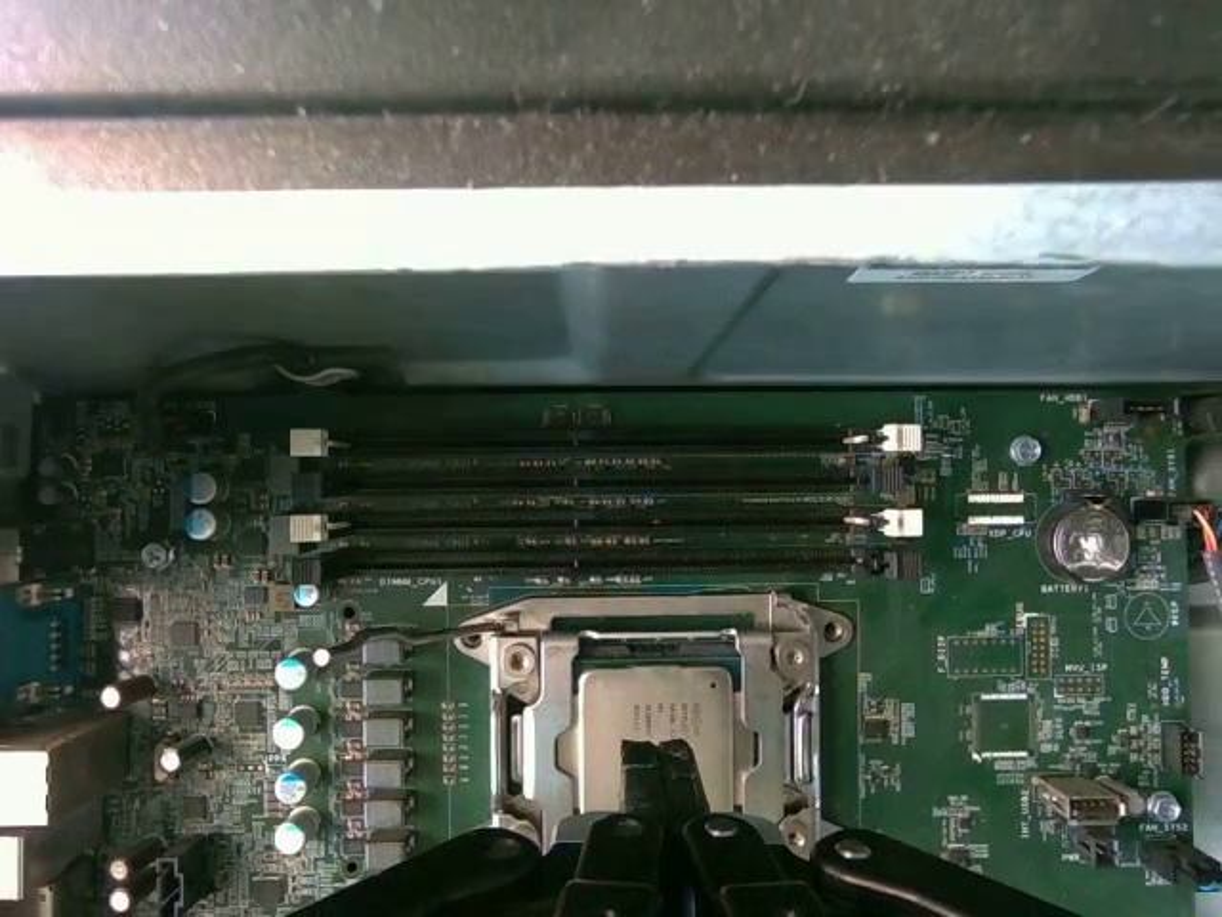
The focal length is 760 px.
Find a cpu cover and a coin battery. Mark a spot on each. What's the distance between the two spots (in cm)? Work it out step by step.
Cpu cover: at (529, 734), depth ≈ 18.8 cm
Coin battery: at (1087, 541), depth ≈ 19.3 cm
Offset in the image plane ≈ 15.1 cm
Depth offset = 19.3 − 18.8 = 0.5 cm
Straight-line distance = √(offset in the image plane² + depth offset²) = √(15.1² + 0.5²) = 15.1 cm
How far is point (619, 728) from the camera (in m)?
0.187
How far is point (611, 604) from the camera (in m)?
0.195
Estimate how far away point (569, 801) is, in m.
0.187
